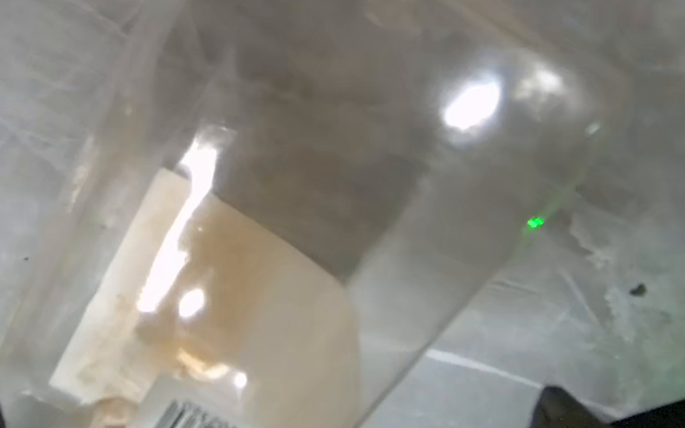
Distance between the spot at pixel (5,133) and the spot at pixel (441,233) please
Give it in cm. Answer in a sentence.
The actual distance between the spot at pixel (5,133) and the spot at pixel (441,233) is close to 11.5 cm.
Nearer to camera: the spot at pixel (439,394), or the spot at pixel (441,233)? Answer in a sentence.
Between the spot at pixel (439,394) and the spot at pixel (441,233), the lens is nearest to the spot at pixel (441,233).
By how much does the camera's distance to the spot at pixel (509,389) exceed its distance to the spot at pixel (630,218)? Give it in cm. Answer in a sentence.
How much farther the spot at pixel (509,389) is than the spot at pixel (630,218) from the camera: 2.2 cm.
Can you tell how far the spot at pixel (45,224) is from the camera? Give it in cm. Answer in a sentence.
The camera depth at the spot at pixel (45,224) is 13.7 cm.
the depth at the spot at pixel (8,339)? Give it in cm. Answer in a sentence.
The distance between the lens and the spot at pixel (8,339) is 15.4 cm.
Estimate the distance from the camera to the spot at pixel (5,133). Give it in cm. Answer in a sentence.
The z-distance from the camera to the spot at pixel (5,133) is 12.5 cm.
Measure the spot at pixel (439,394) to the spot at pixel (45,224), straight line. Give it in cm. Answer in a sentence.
Between the spot at pixel (439,394) and the spot at pixel (45,224), the distance is 11.7 cm.
